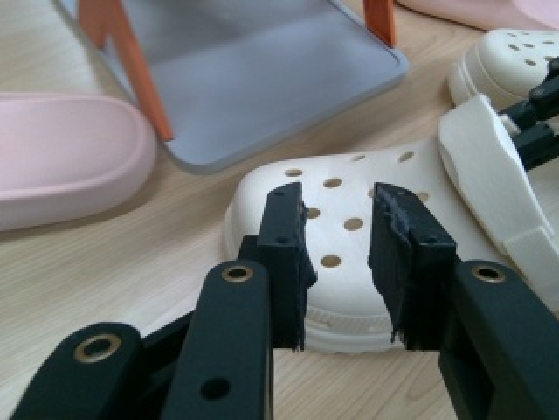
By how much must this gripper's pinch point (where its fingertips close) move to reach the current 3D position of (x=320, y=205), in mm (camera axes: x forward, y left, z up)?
(91, -6, 4)

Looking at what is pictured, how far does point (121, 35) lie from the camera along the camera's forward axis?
0.237 m

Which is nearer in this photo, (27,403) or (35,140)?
(27,403)

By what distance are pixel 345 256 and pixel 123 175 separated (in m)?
0.141

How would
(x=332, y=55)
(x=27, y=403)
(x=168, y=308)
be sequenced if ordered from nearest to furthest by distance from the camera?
(x=27, y=403) < (x=168, y=308) < (x=332, y=55)

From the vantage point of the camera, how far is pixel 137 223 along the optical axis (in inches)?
9.62

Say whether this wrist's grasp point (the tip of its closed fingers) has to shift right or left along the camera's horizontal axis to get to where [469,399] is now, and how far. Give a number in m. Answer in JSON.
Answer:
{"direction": "right", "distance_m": 0.017}

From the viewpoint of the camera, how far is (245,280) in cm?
7.3

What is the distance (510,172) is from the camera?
16.5 centimetres

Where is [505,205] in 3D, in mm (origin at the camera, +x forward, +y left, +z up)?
(168, -104, 2)

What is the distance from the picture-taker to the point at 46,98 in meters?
0.250

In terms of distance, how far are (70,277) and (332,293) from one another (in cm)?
15.0

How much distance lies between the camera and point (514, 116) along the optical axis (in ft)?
0.685

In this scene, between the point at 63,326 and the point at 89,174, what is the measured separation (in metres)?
0.085

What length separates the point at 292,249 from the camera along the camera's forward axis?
0.077 metres

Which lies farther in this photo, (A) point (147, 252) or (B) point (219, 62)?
(B) point (219, 62)

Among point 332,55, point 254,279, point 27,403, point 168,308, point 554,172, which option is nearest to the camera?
point 27,403

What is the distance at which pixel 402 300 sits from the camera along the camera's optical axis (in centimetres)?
8.0

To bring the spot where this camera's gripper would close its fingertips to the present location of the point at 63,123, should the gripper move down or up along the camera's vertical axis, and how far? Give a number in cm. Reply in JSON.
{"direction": "up", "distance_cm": 5.6}

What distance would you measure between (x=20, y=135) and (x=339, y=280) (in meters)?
0.206

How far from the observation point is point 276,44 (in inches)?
13.47

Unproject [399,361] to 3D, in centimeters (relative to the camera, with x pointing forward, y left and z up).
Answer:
(22.1, -7.1, -9.0)

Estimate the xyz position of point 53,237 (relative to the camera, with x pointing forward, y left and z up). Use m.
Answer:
(0.232, 0.134, -0.016)

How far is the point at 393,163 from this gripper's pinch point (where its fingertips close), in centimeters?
11.4

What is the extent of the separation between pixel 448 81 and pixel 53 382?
1.219ft

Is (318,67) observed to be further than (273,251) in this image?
Yes

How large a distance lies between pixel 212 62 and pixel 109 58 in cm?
7.8
